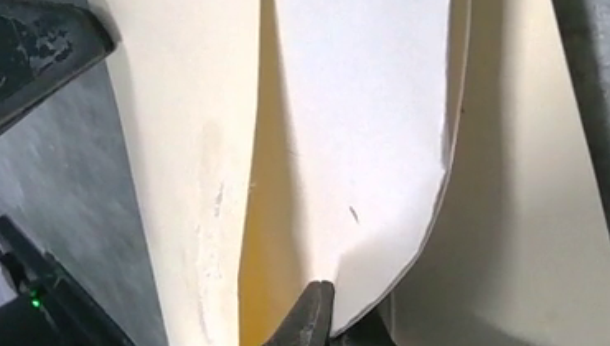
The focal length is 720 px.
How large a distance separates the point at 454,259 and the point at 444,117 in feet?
0.094

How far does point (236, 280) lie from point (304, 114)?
66 mm

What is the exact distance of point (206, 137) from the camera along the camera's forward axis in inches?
6.58

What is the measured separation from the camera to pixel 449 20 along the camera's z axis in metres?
0.090

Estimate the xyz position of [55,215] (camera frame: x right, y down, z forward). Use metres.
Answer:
(-0.125, 0.022, 0.372)

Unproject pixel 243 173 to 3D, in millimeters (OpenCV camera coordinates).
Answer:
(-13, 0, 157)

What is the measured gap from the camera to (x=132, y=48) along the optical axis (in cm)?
18.4

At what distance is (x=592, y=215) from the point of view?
0.290 feet

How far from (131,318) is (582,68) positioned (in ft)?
0.995

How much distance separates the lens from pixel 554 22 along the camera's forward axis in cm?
8.1

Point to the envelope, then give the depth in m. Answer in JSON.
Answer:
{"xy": [531, 229], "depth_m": 0.098}

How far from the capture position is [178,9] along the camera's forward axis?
15.4cm

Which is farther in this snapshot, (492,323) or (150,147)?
(150,147)

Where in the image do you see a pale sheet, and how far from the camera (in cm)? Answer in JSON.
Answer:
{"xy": [366, 32], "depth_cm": 10.4}

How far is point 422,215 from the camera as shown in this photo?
110 millimetres

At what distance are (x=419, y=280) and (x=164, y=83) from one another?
0.083 meters

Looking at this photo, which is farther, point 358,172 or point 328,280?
point 328,280

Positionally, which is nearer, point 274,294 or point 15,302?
point 274,294

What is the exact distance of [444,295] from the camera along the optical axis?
0.122 meters
